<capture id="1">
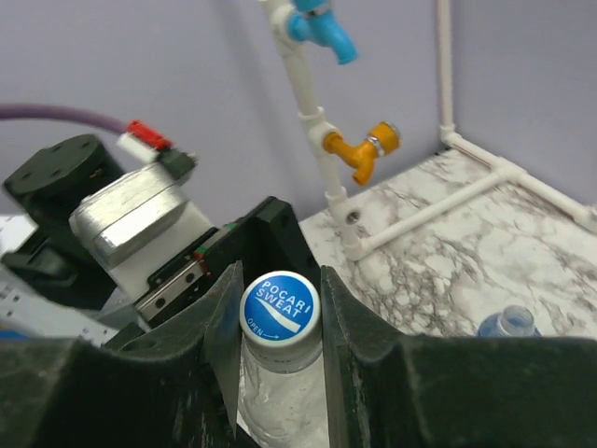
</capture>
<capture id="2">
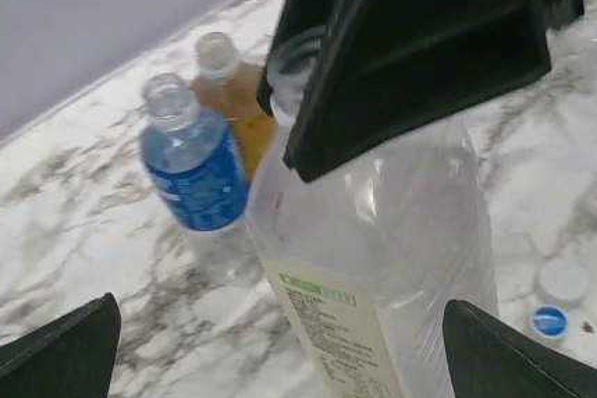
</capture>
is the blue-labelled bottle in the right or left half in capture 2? left
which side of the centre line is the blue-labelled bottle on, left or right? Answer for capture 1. right
